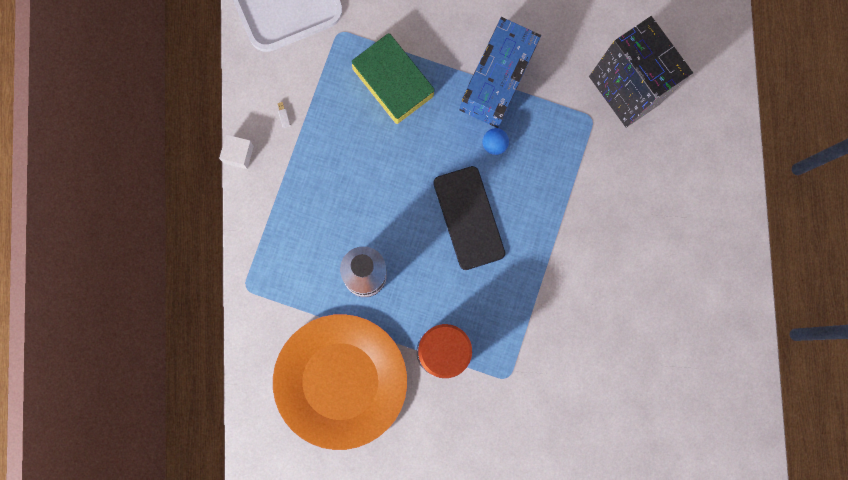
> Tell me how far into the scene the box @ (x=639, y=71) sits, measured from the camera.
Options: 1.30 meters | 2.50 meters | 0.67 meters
1.30 meters
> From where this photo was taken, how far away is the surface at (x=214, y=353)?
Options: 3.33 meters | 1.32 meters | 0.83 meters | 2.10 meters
2.10 meters
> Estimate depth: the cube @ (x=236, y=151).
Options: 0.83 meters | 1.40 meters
1.40 meters
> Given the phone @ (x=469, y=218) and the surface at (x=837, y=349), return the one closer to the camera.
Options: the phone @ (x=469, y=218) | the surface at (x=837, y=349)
the phone @ (x=469, y=218)
